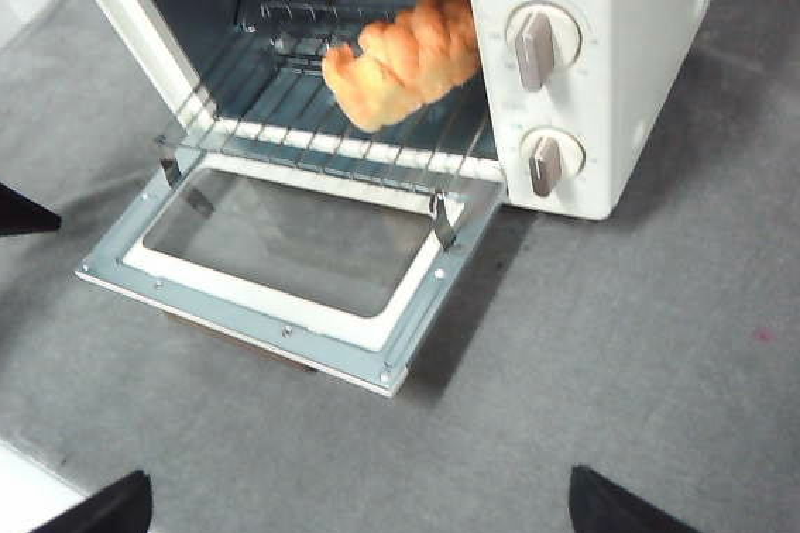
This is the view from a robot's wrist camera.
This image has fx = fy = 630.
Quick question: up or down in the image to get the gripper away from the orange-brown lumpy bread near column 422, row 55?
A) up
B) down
B) down
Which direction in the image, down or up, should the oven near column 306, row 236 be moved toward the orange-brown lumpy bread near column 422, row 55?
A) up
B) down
A) up
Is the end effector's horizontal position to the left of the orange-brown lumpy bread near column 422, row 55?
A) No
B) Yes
B) Yes
